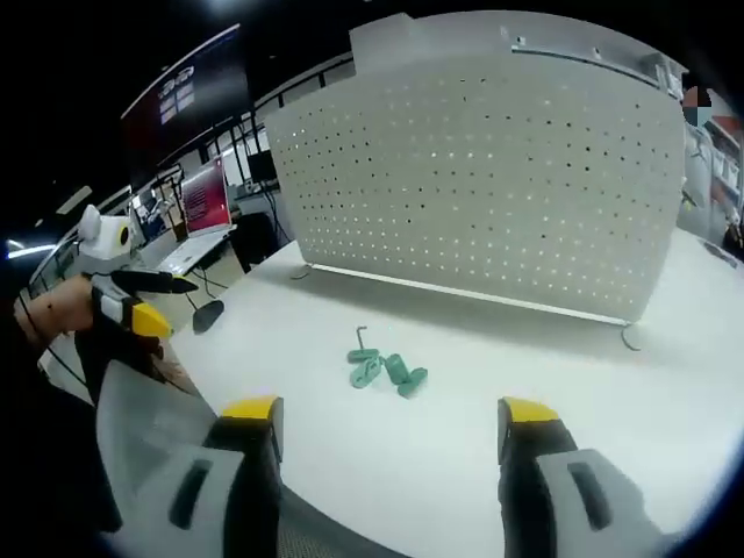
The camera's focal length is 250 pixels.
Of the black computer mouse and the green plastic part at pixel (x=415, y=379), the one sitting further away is the black computer mouse.
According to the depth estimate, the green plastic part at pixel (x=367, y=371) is 30.7 cm from the camera.
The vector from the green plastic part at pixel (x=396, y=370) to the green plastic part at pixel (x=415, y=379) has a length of 2.8 cm.
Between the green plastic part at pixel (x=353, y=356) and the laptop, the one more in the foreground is the green plastic part.
